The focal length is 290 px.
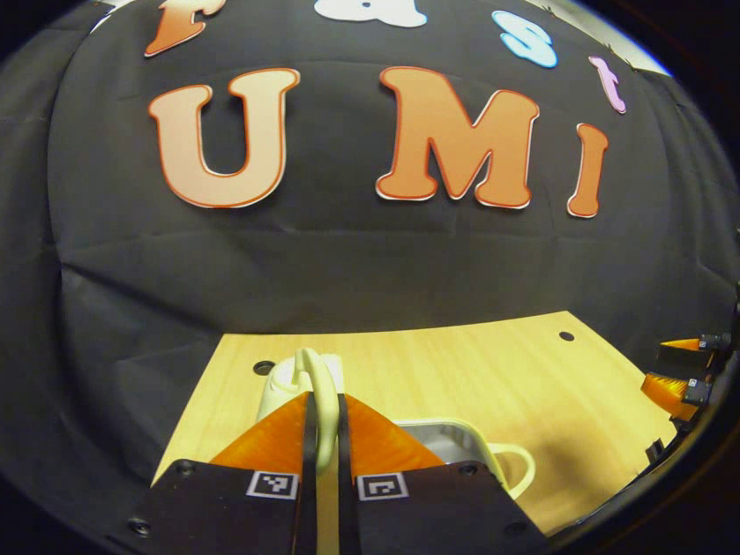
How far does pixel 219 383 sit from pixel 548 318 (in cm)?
103.0

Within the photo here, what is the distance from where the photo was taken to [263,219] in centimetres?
53.5

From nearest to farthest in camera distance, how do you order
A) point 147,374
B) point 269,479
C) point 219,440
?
point 269,479 < point 219,440 < point 147,374

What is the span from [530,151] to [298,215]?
0.560 meters

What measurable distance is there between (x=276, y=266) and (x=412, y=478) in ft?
1.952

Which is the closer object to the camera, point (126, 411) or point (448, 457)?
point (448, 457)

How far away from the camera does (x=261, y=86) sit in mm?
373

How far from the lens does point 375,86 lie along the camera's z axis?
411 millimetres

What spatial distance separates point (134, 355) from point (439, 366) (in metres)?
0.854

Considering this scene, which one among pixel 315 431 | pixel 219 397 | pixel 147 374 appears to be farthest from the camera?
pixel 147 374

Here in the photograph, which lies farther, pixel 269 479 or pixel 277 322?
pixel 277 322

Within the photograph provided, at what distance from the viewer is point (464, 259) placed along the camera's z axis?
2.182ft

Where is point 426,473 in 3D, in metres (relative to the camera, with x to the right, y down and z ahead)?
(0.021, 0.068, 0.067)

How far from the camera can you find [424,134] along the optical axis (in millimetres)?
476

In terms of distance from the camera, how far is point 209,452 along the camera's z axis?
0.351 meters

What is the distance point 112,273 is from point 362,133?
0.740m

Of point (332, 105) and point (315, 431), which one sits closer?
point (315, 431)

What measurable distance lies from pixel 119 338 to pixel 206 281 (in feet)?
1.176

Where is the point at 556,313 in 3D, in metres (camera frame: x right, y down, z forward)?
(0.689, 0.147, 0.864)

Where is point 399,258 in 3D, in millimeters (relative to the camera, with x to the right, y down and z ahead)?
(69, -50, 637)

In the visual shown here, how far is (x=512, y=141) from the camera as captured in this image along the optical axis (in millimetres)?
499

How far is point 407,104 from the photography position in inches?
17.22

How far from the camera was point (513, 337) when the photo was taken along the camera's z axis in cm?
75.6
